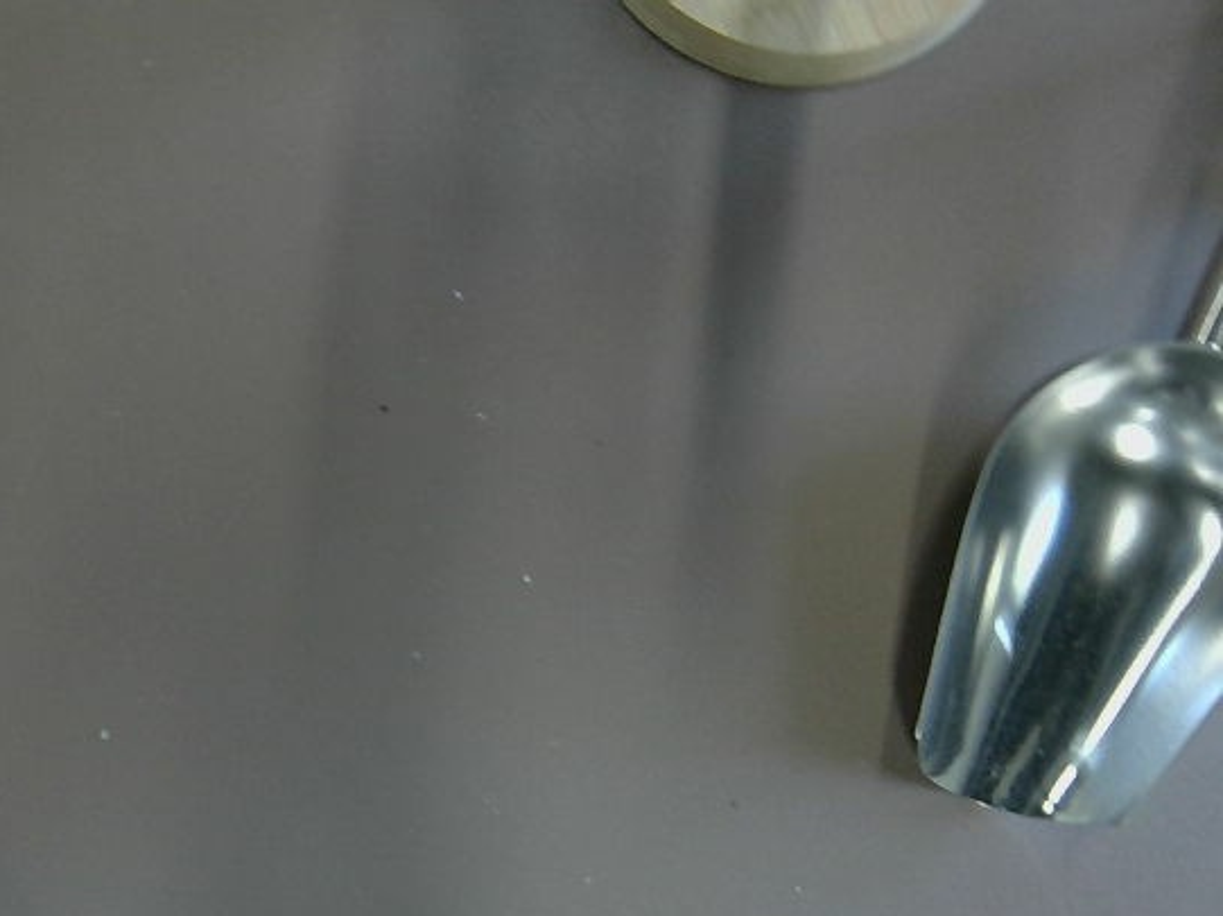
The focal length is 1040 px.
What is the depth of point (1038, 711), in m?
0.316
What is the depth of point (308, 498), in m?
0.336
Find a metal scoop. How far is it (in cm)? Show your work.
Location: (1074, 677)
Edge pixels: (1044, 818), (1154, 344)
Size in the image = sqrt((1154 - 1044)^2 + (818 - 344)^2) = 487 px
Actual size: about 14.3 cm
Distance = focal length * actual size / size in the image = 1040 * 14.3 / 487 = 30.5 cm
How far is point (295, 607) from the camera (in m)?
0.335
